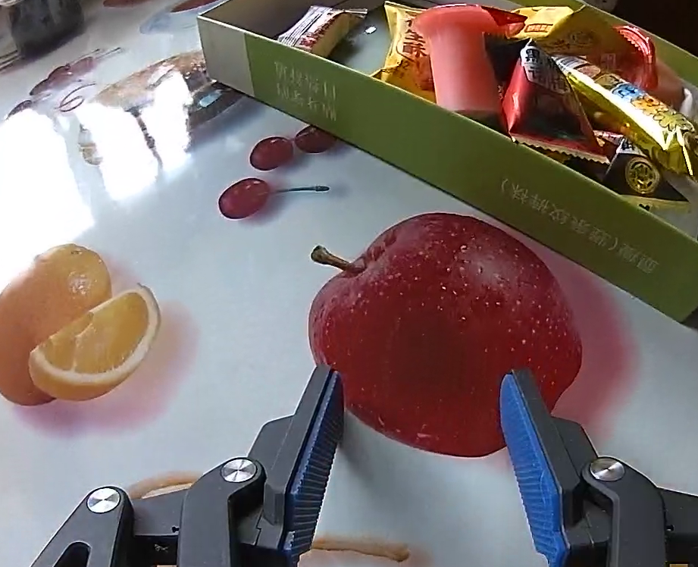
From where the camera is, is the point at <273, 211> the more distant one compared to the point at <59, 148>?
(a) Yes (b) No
b
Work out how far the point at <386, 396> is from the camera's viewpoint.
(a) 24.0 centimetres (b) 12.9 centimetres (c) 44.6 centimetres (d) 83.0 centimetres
b
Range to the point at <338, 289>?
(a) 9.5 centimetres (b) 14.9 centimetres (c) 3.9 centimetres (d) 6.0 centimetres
b
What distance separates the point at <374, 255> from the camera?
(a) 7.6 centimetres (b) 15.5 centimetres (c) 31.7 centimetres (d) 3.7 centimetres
b
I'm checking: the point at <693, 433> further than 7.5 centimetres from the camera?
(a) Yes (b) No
a
